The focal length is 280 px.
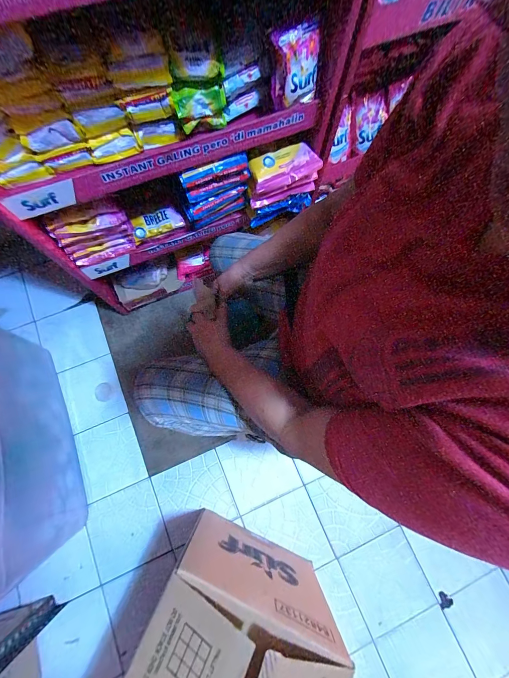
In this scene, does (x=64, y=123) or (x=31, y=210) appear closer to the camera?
(x=64, y=123)

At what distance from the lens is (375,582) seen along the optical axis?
0.76 meters

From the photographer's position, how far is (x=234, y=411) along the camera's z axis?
0.47 m

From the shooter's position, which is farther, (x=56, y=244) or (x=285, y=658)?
(x=56, y=244)

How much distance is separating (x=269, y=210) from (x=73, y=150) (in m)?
0.40

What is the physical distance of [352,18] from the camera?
1.297ft

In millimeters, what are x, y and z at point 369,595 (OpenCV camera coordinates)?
(310, 691, 759)

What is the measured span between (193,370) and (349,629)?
0.83 m

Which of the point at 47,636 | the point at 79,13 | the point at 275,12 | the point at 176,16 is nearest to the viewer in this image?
the point at 79,13

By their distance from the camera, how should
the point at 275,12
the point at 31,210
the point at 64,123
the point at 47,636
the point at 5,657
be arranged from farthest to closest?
the point at 47,636, the point at 5,657, the point at 31,210, the point at 64,123, the point at 275,12

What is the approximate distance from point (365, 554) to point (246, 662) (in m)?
0.49

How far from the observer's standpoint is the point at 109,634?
72.2 centimetres

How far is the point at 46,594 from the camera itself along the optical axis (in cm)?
73.8

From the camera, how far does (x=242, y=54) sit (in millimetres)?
443

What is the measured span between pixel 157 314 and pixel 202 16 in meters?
0.72

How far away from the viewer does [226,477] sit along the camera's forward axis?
0.82m

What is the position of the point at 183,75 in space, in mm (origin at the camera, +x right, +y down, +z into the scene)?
(-110, -407, 436)

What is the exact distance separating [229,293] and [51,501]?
2.383ft

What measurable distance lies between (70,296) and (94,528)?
0.71 meters

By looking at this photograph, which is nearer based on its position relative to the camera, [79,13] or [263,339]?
[79,13]

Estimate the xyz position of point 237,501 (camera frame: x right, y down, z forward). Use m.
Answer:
(-0.048, 0.466, 0.805)

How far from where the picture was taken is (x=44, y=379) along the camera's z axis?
2.798ft

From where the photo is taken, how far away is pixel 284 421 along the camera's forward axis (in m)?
0.34
